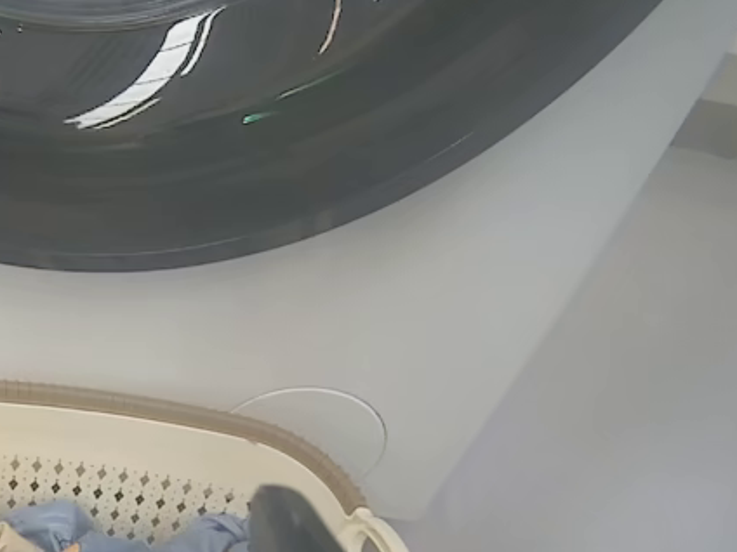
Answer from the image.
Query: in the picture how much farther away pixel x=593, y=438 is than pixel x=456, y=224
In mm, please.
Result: approximately 325 millimetres
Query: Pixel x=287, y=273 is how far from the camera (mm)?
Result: approximately 453 millimetres
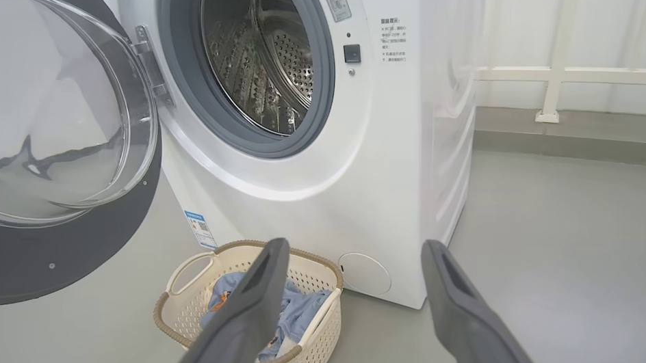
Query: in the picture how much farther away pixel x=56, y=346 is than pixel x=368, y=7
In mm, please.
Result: approximately 294 millimetres
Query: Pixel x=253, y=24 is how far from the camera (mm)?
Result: approximately 854 millimetres
